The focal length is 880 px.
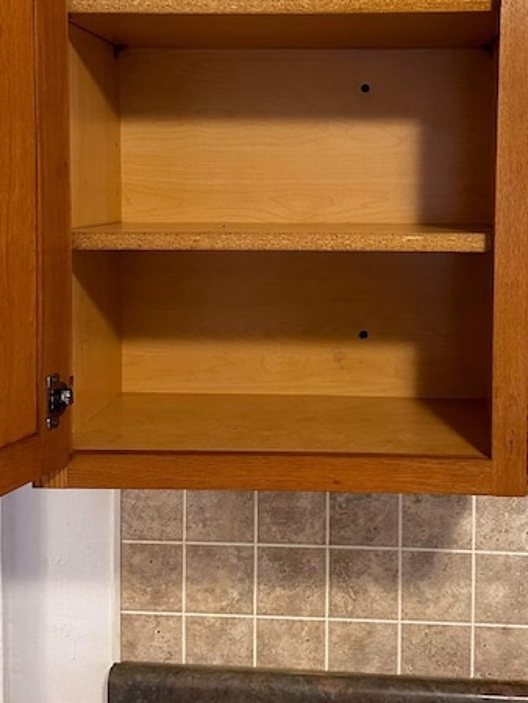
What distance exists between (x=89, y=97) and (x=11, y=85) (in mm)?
256

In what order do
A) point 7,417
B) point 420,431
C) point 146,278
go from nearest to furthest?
point 7,417 < point 420,431 < point 146,278

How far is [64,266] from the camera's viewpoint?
1068mm

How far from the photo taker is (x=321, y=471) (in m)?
1.08

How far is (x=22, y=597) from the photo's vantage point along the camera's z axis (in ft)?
4.93

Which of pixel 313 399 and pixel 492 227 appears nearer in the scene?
pixel 492 227

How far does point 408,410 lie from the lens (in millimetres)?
1272

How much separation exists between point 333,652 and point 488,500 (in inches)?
13.6

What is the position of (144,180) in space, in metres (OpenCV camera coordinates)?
(-0.18, -0.26, 1.34)

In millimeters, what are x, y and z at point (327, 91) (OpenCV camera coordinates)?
(94, -391, 1283)

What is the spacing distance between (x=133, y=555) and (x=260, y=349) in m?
0.40

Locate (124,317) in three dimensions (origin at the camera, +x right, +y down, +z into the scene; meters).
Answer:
(-0.21, -0.05, 1.39)

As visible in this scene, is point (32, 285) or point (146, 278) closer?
point (32, 285)

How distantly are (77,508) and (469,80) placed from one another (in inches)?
35.6

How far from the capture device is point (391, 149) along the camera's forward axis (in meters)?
1.28

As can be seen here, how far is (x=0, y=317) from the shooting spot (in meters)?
0.96

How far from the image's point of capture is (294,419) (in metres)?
1.23

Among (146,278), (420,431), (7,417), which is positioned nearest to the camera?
(7,417)

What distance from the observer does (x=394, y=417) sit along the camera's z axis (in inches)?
48.4

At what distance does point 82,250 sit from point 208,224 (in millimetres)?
228

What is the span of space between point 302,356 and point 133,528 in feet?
1.30

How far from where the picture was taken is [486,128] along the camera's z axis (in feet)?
4.16
